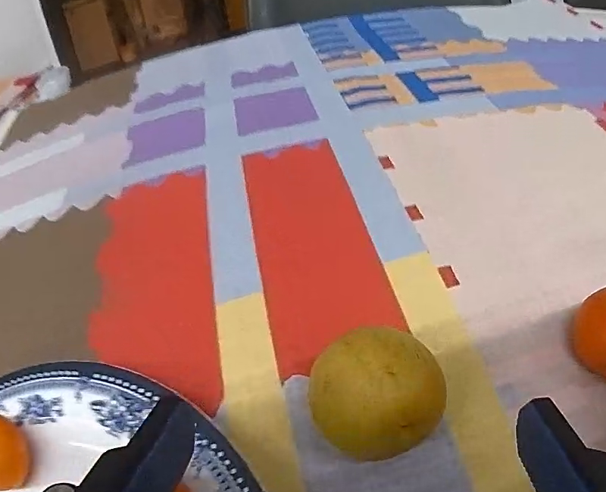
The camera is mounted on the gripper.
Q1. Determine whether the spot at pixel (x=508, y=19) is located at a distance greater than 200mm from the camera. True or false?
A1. True

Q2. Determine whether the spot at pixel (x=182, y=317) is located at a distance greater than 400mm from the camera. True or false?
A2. False

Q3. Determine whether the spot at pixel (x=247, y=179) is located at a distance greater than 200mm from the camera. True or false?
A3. True

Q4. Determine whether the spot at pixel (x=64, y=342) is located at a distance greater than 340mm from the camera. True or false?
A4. False

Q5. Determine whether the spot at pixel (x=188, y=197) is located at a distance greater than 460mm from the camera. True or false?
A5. False

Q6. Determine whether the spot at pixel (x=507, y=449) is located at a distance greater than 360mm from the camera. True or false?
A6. False

